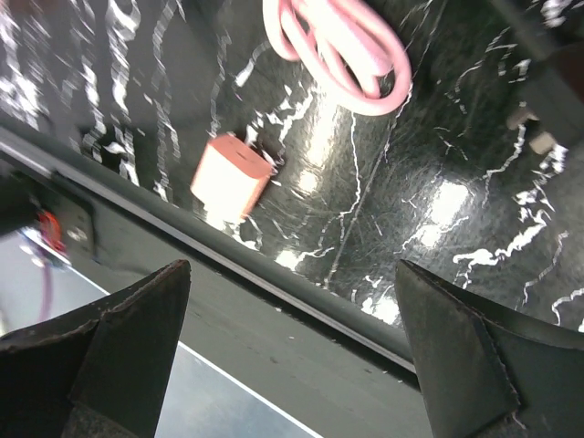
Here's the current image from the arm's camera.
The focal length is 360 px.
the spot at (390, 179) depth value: 21.0 cm.
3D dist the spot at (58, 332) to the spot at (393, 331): 22.5 cm.
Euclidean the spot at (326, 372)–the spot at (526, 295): 16.8 cm.
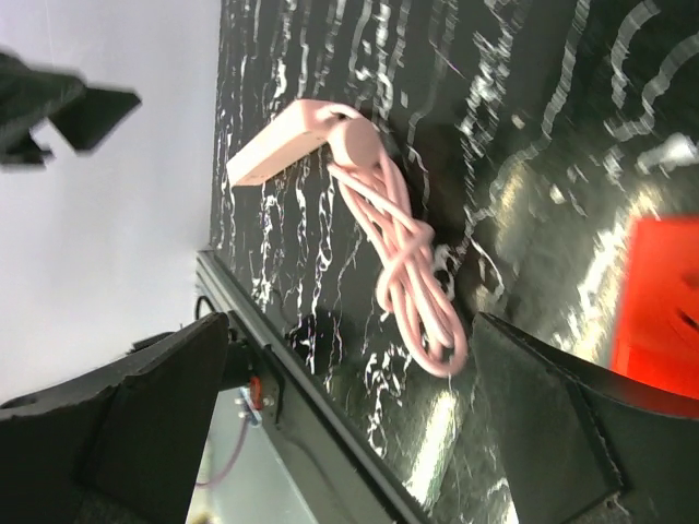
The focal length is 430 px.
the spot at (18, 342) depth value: 72.6 cm.
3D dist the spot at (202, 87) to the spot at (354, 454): 61.4 cm.
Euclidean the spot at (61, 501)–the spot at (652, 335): 16.1 cm.
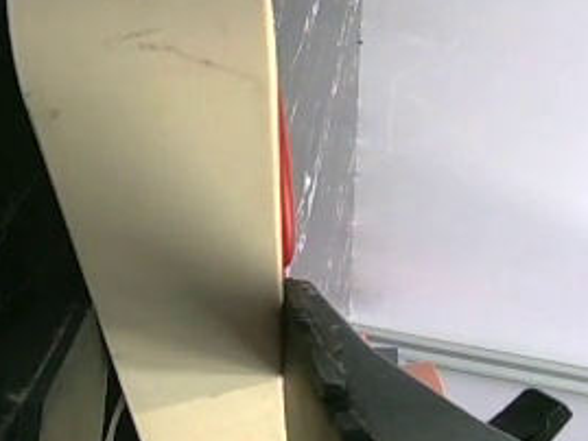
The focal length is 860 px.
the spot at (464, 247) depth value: 88.4 cm.
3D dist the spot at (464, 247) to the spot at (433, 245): 3.1 cm.
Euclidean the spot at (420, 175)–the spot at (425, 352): 36.8 cm.
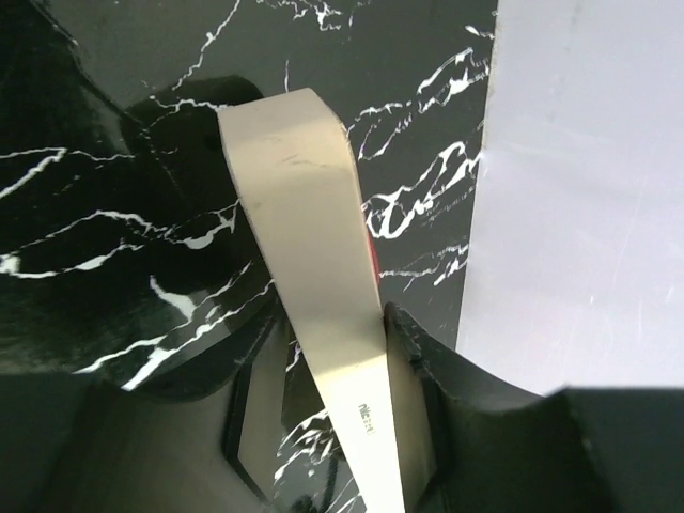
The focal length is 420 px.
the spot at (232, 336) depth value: 10.6 cm.
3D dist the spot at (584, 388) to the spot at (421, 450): 4.8 cm.
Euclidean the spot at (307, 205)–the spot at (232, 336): 3.8 cm.
